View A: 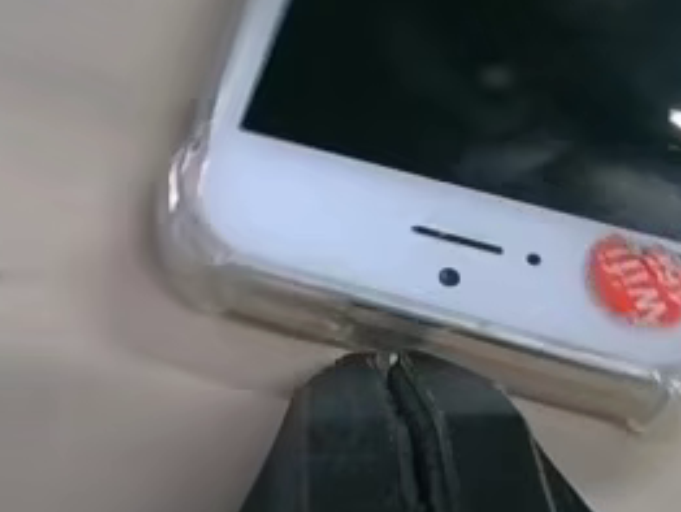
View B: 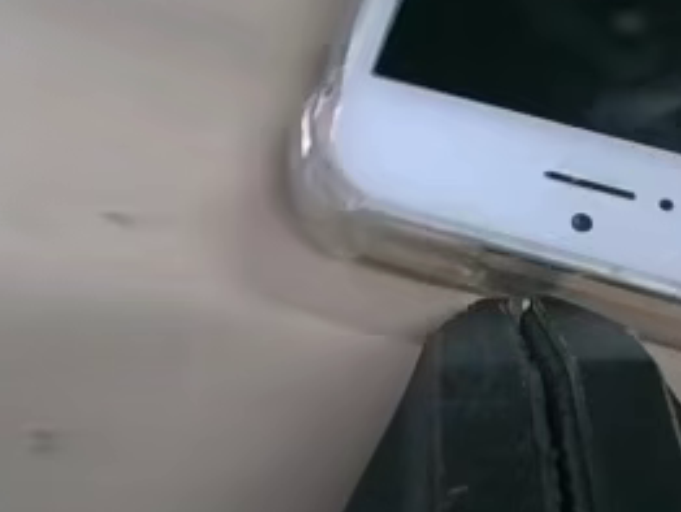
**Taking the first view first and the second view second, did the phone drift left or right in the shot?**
right

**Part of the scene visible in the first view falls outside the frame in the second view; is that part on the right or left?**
right

